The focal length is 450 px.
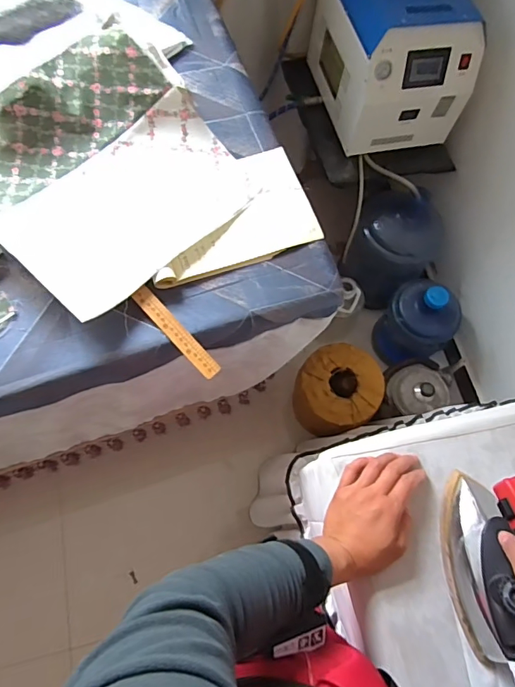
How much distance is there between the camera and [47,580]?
4.100 ft

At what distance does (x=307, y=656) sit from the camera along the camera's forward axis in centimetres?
44.3

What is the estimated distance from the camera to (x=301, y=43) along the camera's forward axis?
1236 mm

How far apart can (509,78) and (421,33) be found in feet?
0.834

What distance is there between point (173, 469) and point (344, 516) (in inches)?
38.72

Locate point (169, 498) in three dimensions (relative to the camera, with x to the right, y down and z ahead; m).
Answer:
(-0.267, 0.474, 1.396)

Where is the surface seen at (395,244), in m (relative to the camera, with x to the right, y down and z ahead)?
(0.395, -0.284, 1.278)

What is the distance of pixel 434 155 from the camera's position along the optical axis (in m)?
1.201

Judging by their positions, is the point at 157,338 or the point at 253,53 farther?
the point at 253,53

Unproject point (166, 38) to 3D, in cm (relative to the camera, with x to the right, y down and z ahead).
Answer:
(-16.9, -56.8, 83.1)

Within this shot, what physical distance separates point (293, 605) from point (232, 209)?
1.790ft

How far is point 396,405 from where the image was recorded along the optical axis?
1268 millimetres

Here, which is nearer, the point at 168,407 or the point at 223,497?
the point at 168,407

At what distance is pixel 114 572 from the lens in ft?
4.172

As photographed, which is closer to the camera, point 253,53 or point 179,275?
point 179,275

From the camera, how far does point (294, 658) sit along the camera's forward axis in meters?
0.442

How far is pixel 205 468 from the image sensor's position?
1476 millimetres

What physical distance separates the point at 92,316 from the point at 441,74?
3.050ft

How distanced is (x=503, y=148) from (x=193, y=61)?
756mm

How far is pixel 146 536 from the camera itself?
52.65 inches

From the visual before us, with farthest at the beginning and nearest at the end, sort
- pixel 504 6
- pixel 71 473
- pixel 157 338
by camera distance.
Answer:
pixel 71 473
pixel 504 6
pixel 157 338

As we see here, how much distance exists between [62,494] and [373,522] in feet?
3.473

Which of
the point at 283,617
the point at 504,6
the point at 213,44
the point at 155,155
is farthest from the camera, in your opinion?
the point at 504,6
